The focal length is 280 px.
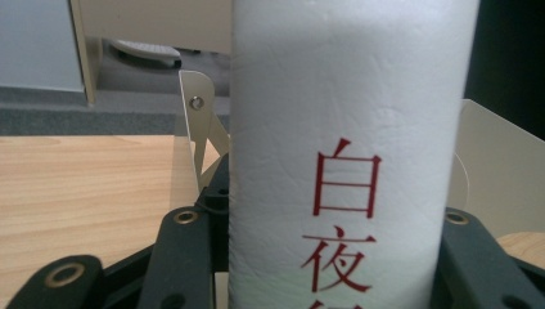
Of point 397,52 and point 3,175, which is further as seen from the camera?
point 3,175

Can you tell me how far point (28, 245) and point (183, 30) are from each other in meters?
1.251

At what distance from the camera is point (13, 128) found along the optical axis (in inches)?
40.45

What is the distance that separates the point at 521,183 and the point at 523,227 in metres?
0.042

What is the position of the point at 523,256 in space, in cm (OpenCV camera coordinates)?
(35.3, 14.3, 38.9)

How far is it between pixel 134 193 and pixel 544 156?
39.4 cm

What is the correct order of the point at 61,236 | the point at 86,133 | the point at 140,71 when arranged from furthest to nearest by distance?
the point at 140,71 → the point at 86,133 → the point at 61,236

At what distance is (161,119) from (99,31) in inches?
16.98

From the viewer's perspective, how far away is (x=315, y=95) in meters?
0.051

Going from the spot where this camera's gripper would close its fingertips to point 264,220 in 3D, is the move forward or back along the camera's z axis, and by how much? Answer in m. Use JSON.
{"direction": "back", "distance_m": 0.054}

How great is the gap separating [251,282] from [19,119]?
4.608ft

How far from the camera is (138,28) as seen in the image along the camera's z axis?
1208 millimetres

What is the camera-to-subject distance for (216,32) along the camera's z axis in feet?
4.396

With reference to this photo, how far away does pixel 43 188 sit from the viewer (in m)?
0.272

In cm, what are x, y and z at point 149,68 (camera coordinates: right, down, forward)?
(-74.1, -51.7, 167.4)

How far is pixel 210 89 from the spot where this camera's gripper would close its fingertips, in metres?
0.104

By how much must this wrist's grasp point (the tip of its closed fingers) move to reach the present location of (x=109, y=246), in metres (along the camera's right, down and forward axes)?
(-0.154, 0.074, 0.132)

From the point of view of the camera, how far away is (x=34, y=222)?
0.801 ft

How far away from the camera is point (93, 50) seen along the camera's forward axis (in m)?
1.329

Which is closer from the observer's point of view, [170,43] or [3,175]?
[3,175]

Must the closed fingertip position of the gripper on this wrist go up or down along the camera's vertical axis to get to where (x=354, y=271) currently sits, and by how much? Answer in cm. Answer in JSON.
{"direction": "down", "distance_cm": 1.7}

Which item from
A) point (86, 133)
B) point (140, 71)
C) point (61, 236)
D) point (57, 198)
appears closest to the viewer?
point (61, 236)

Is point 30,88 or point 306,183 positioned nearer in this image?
point 306,183

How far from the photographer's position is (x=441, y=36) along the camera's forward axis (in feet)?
0.159

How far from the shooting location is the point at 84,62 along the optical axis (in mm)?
1191

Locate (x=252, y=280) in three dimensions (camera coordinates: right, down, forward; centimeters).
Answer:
(-0.5, 2.9, 6.4)

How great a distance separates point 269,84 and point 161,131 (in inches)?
50.60
